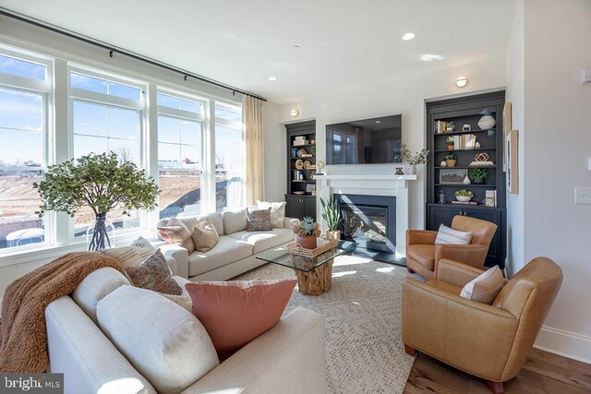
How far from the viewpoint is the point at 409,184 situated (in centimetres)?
423

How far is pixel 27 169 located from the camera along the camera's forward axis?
2.83 meters

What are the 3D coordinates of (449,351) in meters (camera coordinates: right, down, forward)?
(0.97, 0.97, 1.69)

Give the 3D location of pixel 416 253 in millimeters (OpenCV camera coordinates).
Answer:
(1440, 668, 3197)

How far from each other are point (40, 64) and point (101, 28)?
78 centimetres

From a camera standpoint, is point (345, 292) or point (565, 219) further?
point (345, 292)

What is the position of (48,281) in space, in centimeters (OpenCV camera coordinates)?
(-132, 45, 144)

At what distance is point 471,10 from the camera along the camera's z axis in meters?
2.55

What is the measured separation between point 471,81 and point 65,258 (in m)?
4.81

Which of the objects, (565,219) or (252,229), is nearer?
(565,219)

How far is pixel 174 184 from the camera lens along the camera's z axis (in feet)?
13.5

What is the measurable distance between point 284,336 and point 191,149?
12.7 feet

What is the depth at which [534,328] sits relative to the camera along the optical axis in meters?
1.49

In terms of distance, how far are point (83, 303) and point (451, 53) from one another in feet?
14.3

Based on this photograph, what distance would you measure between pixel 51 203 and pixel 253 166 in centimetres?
315

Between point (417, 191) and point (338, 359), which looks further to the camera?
point (417, 191)

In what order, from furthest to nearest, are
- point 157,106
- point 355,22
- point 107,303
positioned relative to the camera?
point 157,106 → point 355,22 → point 107,303

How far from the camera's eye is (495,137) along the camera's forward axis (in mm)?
3785

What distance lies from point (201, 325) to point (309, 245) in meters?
1.92

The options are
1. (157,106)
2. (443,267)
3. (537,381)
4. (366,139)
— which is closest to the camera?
(537,381)

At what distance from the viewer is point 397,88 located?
427 centimetres

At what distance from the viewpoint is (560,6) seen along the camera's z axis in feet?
6.32

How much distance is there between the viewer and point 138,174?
267 cm
